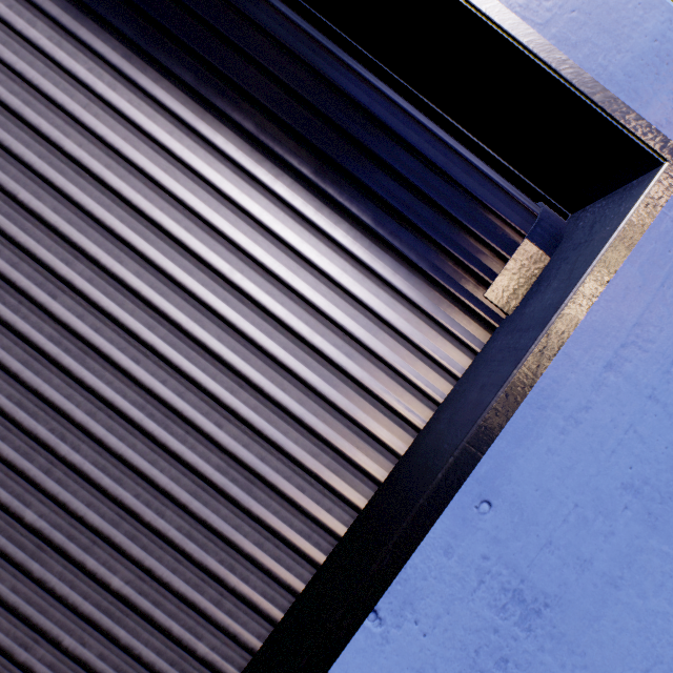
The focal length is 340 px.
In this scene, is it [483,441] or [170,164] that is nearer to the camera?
[483,441]

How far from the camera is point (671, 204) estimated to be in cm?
115

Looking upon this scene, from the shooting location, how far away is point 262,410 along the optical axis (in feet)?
4.51

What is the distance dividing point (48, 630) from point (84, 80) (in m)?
2.20

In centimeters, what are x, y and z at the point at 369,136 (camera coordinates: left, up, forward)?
(-14, 87, 146)

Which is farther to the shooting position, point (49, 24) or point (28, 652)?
point (49, 24)

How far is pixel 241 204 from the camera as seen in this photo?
55.7 inches

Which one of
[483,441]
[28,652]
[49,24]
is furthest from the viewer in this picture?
[49,24]

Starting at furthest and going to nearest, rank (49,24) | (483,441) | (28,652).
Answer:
(49,24)
(28,652)
(483,441)

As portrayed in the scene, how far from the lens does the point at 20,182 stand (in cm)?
137

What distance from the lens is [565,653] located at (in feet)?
3.47

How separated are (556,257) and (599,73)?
63 centimetres

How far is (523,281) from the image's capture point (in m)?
1.43

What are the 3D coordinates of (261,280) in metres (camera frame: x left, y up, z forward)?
(0.31, 0.23, 1.40)

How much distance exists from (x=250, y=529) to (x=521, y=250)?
161 centimetres

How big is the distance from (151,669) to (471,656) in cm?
120

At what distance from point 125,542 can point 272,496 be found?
1.95 feet

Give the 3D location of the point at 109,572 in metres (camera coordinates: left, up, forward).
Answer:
(0.88, -0.92, 1.31)

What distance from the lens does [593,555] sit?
1.08 metres

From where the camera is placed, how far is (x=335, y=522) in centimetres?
137

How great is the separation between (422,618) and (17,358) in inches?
68.9

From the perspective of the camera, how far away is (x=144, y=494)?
1.33 metres
